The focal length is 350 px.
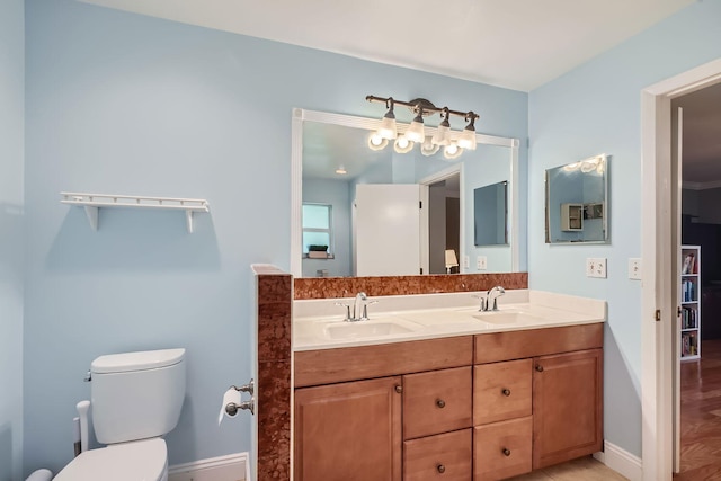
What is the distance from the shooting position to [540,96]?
2.39m

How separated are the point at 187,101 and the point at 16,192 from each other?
0.82 m

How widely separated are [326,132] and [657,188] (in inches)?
68.4

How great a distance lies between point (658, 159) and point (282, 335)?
6.55 ft

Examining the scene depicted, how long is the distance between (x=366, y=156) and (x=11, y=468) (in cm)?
218

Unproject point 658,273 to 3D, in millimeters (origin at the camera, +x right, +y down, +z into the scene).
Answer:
(1481, 162, 1738)

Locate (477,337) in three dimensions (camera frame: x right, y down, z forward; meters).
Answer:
(0.56, 0.46, 1.67)

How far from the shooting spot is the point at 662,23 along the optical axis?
171cm

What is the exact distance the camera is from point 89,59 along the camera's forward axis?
1633mm

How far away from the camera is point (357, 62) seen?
6.72ft

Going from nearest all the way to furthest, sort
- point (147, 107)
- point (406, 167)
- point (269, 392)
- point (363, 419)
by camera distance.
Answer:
point (269, 392)
point (363, 419)
point (147, 107)
point (406, 167)

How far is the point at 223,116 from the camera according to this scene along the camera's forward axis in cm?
182

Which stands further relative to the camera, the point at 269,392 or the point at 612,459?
the point at 612,459

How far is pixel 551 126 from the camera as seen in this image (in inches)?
90.9

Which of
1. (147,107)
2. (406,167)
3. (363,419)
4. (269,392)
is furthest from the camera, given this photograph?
(406,167)

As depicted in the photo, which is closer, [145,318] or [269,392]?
[269,392]

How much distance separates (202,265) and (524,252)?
207 cm

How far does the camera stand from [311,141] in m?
1.98

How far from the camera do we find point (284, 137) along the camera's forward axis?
1924 millimetres

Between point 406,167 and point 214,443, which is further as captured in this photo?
point 406,167

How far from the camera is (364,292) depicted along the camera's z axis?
2047 mm

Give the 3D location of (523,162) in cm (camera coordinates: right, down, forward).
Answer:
(115, -55, 246)

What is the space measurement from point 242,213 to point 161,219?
1.26ft
